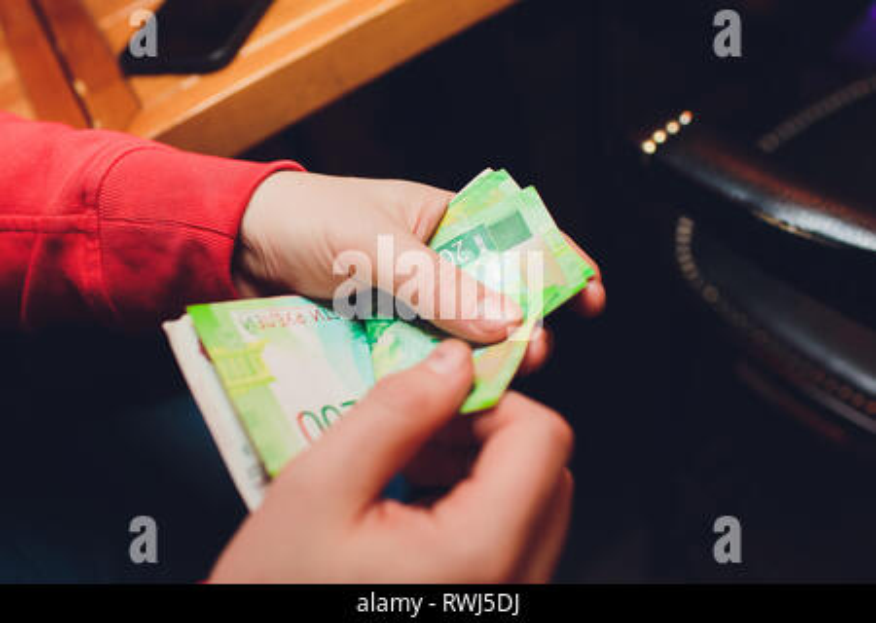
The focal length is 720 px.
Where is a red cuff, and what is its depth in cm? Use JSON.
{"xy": [172, 228], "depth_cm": 27.6}
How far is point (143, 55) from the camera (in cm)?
33.1
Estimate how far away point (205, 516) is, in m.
0.322
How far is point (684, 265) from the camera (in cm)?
34.1
